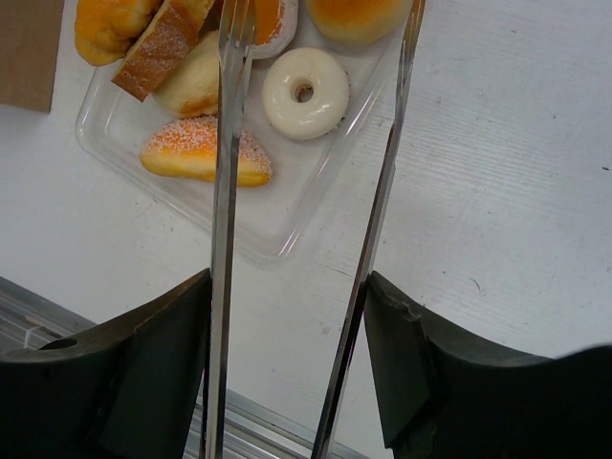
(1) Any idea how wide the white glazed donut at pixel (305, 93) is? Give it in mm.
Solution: 67 mm
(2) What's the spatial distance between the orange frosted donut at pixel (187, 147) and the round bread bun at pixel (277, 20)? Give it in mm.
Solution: 115 mm
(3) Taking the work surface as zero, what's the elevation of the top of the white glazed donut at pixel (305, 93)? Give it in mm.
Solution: 36 mm
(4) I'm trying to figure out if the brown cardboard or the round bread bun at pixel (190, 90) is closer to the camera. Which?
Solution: the round bread bun
